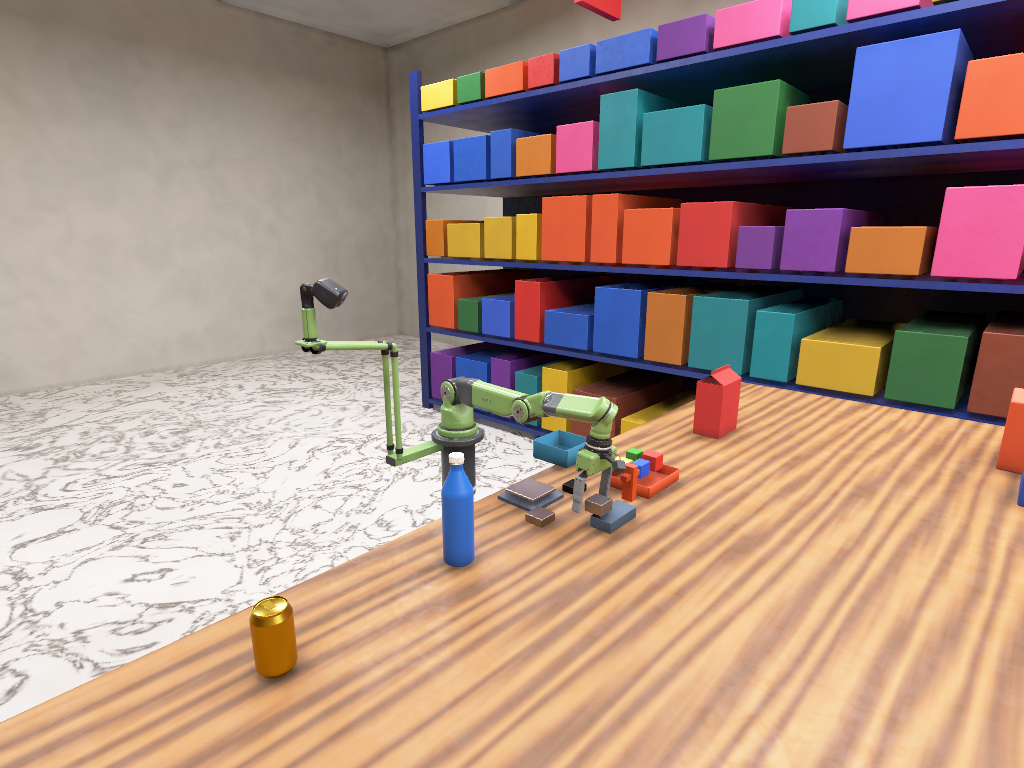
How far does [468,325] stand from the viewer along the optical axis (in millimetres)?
4760

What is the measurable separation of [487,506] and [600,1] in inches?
139.85

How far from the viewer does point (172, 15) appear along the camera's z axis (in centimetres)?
620.0

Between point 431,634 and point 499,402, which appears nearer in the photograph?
point 431,634

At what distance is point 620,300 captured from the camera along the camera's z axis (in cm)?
374.4

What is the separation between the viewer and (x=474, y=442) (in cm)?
180.8

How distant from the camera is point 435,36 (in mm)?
7485

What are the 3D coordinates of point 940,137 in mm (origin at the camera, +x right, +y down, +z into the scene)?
(1870, -1076, 2513)

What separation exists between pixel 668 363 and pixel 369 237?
6.09 m

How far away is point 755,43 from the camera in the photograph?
2.91 meters

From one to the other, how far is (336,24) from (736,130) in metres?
6.24

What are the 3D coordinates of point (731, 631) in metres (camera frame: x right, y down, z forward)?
(0.402, 0.453, 1.053)

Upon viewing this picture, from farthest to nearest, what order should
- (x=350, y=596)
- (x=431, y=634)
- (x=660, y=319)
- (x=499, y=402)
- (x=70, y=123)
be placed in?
(x=70, y=123) > (x=660, y=319) > (x=499, y=402) > (x=350, y=596) > (x=431, y=634)

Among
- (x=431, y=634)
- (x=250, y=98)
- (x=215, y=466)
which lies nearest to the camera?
(x=431, y=634)

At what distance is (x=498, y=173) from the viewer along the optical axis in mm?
4237

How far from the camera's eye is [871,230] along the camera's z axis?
274.7 centimetres

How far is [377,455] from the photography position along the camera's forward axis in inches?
164.86

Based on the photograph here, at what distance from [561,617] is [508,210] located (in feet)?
16.30

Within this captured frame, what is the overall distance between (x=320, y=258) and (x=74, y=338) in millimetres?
2997

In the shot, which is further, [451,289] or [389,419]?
[451,289]

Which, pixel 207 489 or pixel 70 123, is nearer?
pixel 207 489

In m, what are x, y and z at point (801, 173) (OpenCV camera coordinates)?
(1.674, -1.217, 3.328)

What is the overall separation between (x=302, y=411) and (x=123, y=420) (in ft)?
4.84
